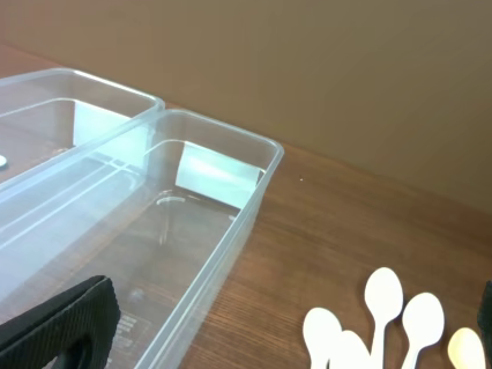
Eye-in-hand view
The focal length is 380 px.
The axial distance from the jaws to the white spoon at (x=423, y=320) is 184 mm.
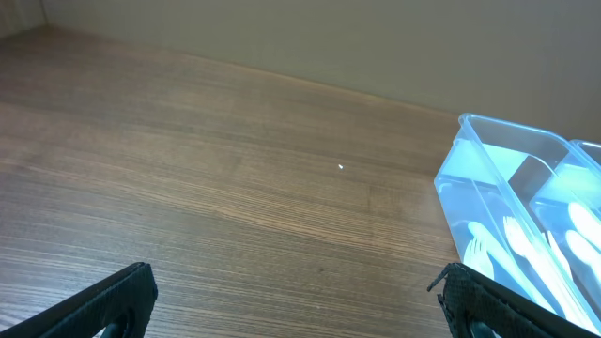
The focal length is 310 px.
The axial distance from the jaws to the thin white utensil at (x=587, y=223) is 192 mm.
